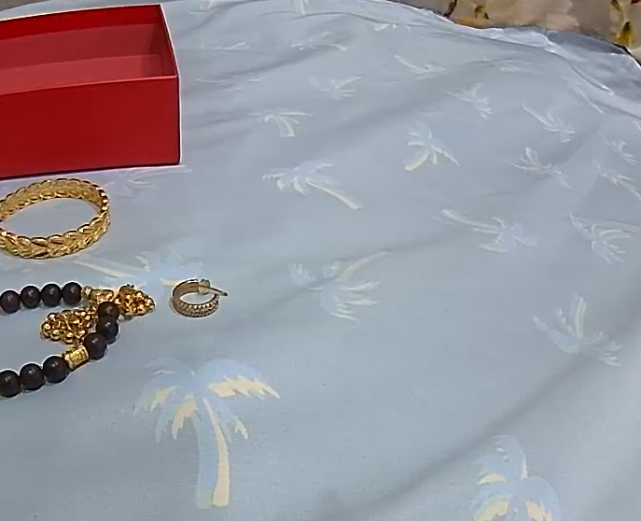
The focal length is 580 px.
Say the depth of the spot at pixel (239, 381). Report lengths in metres. Format: JSON -> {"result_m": 0.178}
Say the depth of the spot at pixel (622, 340). Report lengths in metres. Format: JSON -> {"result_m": 0.228}
Say the depth of the spot at pixel (224, 327). Report lengths in metres. Format: JSON -> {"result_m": 0.198}
Say the depth of the spot at pixel (125, 428). Report lengths in metres. Format: JSON -> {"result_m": 0.156}
